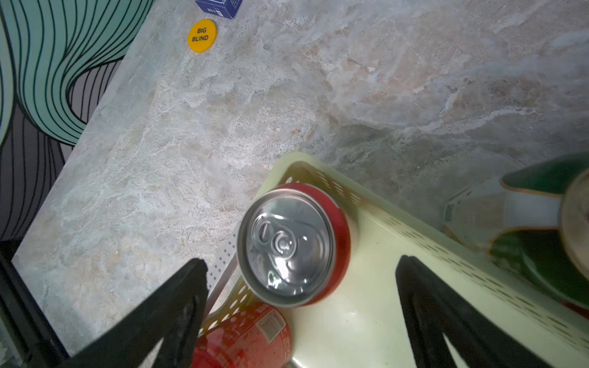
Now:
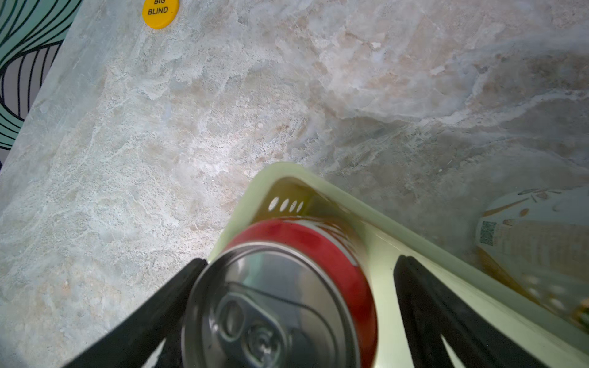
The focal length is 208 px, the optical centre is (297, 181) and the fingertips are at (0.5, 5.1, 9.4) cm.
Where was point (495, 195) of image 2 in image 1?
[460, 186]
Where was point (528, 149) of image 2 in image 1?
[487, 152]
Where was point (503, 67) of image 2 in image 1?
[469, 88]
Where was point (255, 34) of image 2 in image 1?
[276, 58]
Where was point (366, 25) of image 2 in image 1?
[364, 53]
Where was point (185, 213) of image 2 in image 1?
[215, 198]
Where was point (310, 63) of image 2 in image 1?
[319, 82]
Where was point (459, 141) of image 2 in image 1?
[434, 144]
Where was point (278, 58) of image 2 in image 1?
[294, 77]
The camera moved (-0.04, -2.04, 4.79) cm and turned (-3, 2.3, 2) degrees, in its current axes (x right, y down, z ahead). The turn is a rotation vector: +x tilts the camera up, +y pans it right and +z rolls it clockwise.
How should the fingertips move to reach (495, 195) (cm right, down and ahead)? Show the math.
Same point in image 1: (460, 186)
Lens distortion: small
Corrected for the turn = (460, 186) rotated by (3, -2.3, -2) degrees = (447, 170)
Parallax in x = 447 - 495 = -48 px
Pixels from centre = 447 - 297 = 150 px
Depth = (focal length × move right - pixels from centre × move ahead) / parallax = (208 × (-0.04) - 150 × 4.79) / (-48) = (-8.32 - 718.5) / (-48) = -726.82 / (-48) = 15.1 cm
Right of the camera = (x - centre x) × depth / focal length = (495 - 297) × 15.1 / 208 = 14.4 cm
Down from the camera = (y - centre y) × depth / focal length = (195 - 181) × 15.1 / 208 = 1.0 cm
From the fingertips = (right, down, depth) - fingertips = (14.4, 1.0, 15.1) - (0.5, 5.1, 9.4) = (13.9, -4.1, 5.7) cm
If I closed now, would that point be between the fingertips? no
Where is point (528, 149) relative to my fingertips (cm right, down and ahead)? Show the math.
Same point in image 1: (487, 152)
Lens distortion: small
Corrected for the turn = (487, 152) rotated by (3, -2.3, -2) degrees = (473, 136)
Parallax in x = 473 - 528 = -55 px
Pixels from centre = 473 - 297 = 176 px
Depth = (focal length × move right - pixels from centre × move ahead) / parallax = (208 × (-0.04) - 176 × 4.79) / (-55) = (-8.32 - 843.04) / (-55) = -851.36 / (-55) = 15.5 cm
Right of the camera ≈ 17.3 cm
Down from the camera ≈ -2.2 cm
From the fingertips = (right, down, depth) - fingertips = (17.3, -2.2, 15.5) - (0.5, 5.1, 9.4) = (16.8, -7.3, 6.1) cm
If I closed now, would that point be between the fingertips? no
